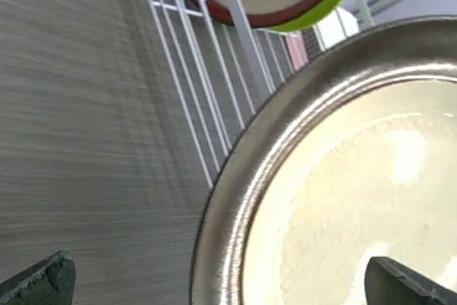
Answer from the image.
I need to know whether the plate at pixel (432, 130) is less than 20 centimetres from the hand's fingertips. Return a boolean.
True
